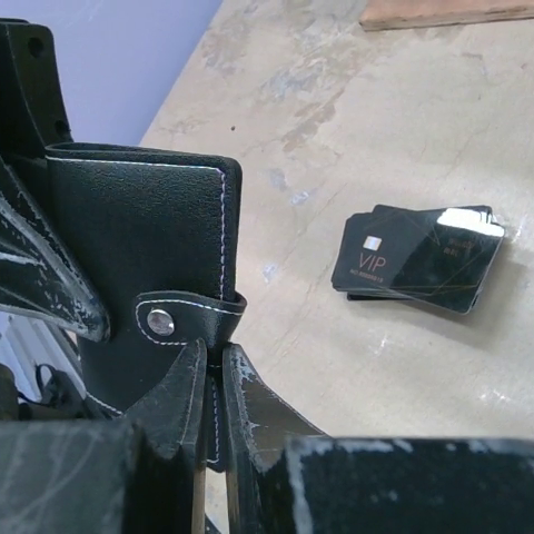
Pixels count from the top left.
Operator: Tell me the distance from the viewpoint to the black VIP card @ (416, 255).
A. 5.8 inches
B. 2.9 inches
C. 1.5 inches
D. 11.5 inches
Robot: D
